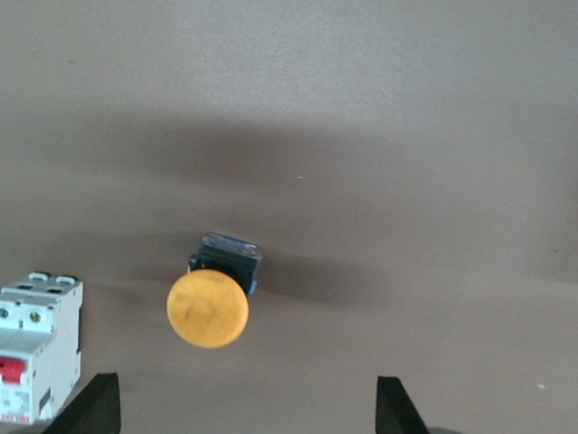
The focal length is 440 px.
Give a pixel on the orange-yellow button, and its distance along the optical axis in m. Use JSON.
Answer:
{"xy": [208, 307], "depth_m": 0.204}

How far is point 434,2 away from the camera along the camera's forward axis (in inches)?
9.84

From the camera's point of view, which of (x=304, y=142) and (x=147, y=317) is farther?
(x=147, y=317)

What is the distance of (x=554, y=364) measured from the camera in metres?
0.315

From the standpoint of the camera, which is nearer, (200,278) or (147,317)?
(200,278)

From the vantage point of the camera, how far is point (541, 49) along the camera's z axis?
259 mm

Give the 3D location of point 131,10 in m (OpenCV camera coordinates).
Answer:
(-0.087, -0.114, 0.242)

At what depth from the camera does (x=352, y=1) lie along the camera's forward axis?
0.812ft

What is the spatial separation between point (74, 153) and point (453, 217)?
0.782ft

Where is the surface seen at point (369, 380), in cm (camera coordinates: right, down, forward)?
(5.7, 11.7, 31.0)

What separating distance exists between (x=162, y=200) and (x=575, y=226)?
268 mm

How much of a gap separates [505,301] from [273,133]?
0.194 meters

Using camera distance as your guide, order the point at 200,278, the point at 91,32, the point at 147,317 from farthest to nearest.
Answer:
the point at 147,317 > the point at 91,32 > the point at 200,278

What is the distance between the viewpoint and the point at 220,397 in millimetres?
307

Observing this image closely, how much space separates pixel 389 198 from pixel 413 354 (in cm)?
11.5

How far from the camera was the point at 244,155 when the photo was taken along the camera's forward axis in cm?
26.6

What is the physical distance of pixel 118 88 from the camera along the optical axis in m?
0.252

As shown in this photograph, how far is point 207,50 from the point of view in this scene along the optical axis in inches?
9.83
